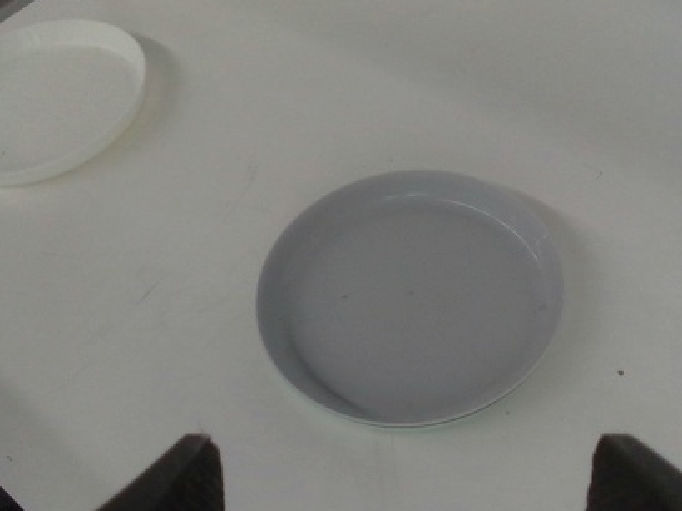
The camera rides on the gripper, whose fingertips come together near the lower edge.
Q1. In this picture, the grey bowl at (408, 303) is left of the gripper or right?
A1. right

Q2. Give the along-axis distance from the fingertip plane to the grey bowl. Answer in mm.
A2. 318

